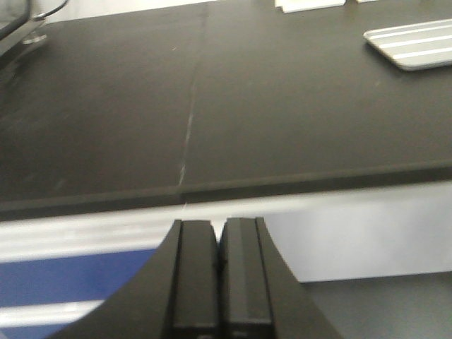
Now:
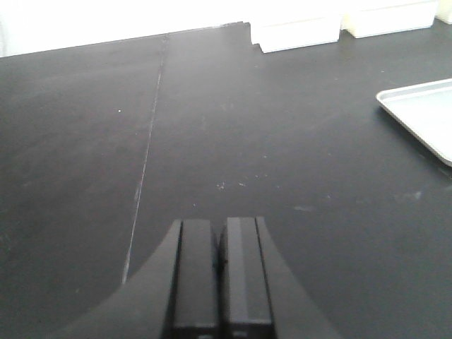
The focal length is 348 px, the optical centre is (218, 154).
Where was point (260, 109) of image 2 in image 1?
[279, 46]
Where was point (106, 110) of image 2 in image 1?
[164, 49]
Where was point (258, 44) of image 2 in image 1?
[280, 7]
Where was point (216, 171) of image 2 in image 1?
[245, 77]
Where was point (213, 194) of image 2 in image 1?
[243, 88]
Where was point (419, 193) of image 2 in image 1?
[378, 83]
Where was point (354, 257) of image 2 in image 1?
[329, 110]
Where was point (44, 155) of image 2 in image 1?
[124, 72]
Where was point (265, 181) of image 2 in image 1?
[278, 81]
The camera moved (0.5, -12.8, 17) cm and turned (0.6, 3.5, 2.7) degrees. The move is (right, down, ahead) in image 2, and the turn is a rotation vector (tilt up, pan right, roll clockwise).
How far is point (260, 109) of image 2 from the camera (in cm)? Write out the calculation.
Match in image 1: (279, 46)
Lens distortion: small
With the camera's turn undone = (279, 46) rotated by (-0.6, -3.5, -2.7) degrees = (252, 49)
Disparity in y = 49 - 109 = -60 px
Pixels from centre = 49 - 154 = -105 px
Depth = (focal length · move down - pixels from centre · move ahead) / disparity = (348 · (-12.8) - (-105) · 17) / (-60) = (-4454.4 - (-1785)) / (-60) = -2669.4 / (-60) = 44.5 cm
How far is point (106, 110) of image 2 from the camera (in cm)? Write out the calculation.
Match in image 1: (164, 49)
Lens distortion: small
With the camera's turn undone = (164, 49) rotated by (-0.6, -3.5, -2.7) degrees = (137, 55)
Disparity in y = 55 - 110 = -55 px
Pixels from centre = 55 - 154 = -99 px
Depth = (focal length · move down - pixels from centre · move ahead) / disparity = (348 · (-12.8) - (-99) · 17) / (-55) = (-4454.4 - (-1683)) / (-55) = -2771.4 / (-55) = 50.4 cm
